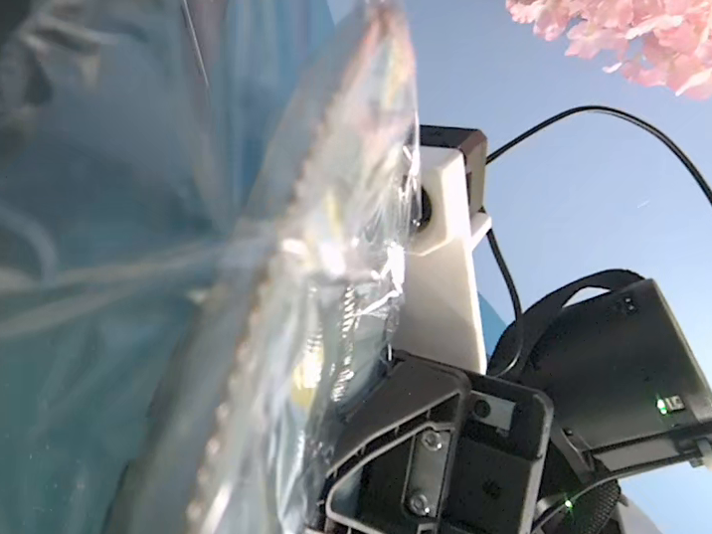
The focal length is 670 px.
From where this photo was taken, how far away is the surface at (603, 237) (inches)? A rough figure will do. 29
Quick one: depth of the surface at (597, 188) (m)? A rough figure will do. 0.71
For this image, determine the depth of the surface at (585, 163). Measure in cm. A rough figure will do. 71
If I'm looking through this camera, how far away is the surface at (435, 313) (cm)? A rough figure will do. 26
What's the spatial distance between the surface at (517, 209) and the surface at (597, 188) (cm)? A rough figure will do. 7
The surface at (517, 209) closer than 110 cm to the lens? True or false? true
